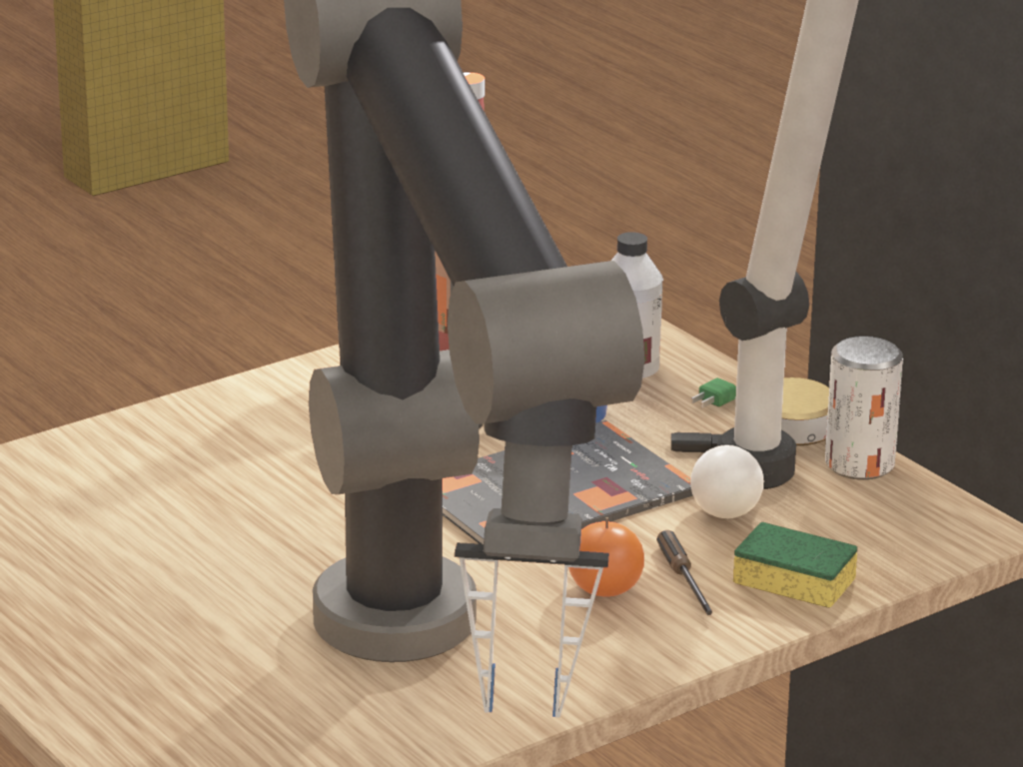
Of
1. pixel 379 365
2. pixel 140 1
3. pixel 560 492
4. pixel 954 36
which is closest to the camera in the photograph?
pixel 560 492

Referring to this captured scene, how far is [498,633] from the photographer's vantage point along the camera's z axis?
2.629 m

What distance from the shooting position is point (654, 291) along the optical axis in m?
3.035

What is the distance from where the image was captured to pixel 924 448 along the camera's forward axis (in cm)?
345.0

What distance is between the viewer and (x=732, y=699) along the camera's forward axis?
428.4 cm

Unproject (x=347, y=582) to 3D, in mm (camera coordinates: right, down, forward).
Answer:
(-141, 171, 2618)

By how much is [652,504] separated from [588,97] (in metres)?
3.582

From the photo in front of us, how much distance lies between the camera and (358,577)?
2594 mm

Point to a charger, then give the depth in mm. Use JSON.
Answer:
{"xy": [715, 392], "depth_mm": 3008}

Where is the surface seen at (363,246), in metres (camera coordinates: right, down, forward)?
(-0.120, -0.111, 2.468)

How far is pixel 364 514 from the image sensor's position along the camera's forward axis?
255.9cm

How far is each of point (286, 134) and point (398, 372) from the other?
3.692m

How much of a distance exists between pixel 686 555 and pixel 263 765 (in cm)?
47.4

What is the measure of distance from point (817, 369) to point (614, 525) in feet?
3.109

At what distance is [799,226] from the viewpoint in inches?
107.94

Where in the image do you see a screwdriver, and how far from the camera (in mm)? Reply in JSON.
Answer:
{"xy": [680, 563], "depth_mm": 2711}

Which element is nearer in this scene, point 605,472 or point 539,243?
point 539,243

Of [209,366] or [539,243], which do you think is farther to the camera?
[209,366]

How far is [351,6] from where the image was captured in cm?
238.2
